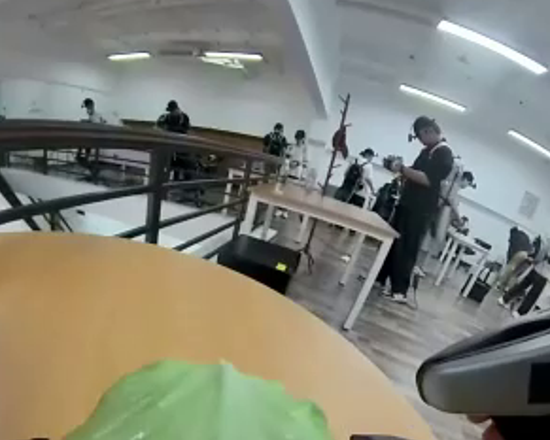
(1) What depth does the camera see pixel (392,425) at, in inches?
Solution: That's 10.7 inches.
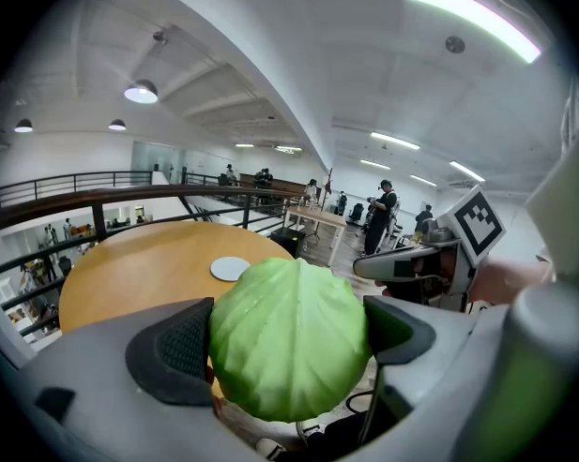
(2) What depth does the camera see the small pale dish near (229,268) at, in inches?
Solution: That's 20.4 inches.
